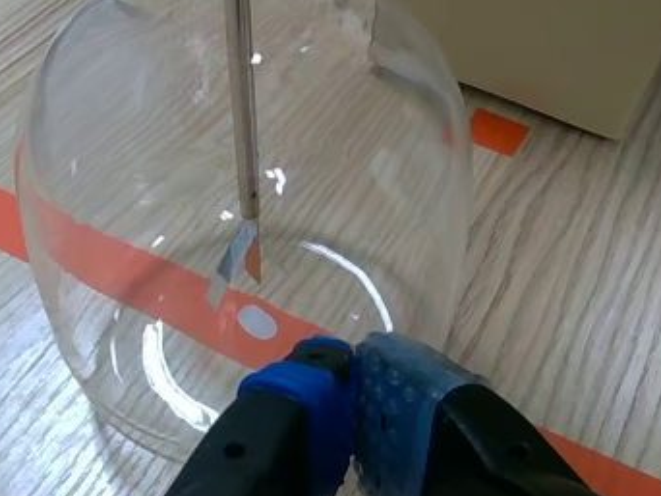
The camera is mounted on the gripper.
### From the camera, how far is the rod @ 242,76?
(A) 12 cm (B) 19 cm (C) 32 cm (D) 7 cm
A

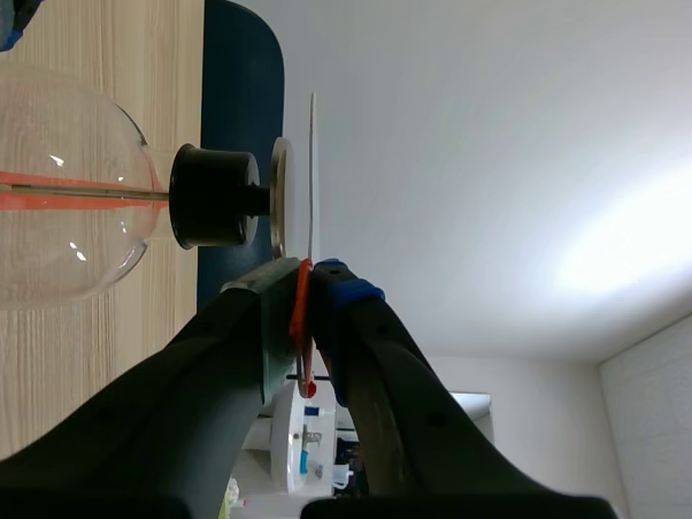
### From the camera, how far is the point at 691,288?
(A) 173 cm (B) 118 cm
A

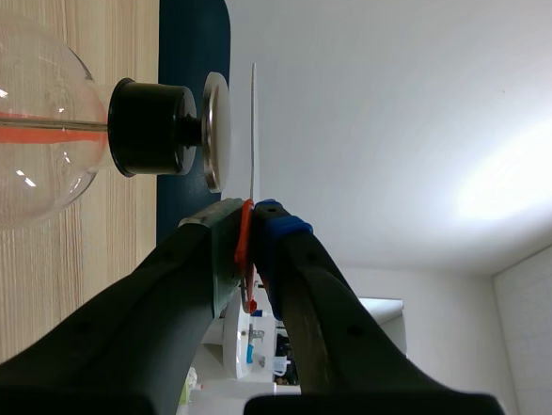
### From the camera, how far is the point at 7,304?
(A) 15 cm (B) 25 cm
B

